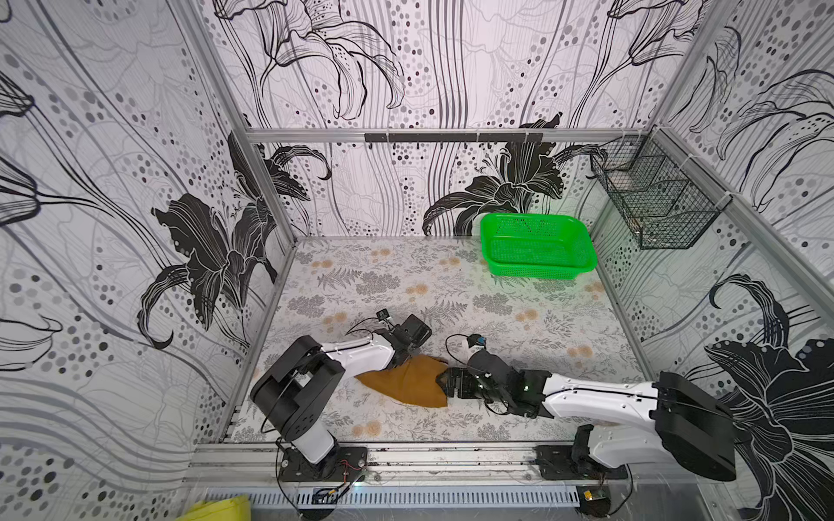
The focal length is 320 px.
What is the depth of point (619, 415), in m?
0.49
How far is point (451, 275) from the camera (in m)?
1.13
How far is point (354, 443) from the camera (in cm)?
79.9
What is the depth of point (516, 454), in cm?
76.9
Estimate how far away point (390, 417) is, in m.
0.83
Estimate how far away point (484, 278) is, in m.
1.12
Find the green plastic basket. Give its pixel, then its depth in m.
(529, 245), 1.214 m
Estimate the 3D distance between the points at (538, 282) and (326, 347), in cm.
80.7
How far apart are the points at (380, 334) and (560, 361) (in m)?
0.56
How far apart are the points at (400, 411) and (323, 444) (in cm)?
25.5
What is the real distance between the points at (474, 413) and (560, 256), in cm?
66.2
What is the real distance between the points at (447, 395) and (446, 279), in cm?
46.7
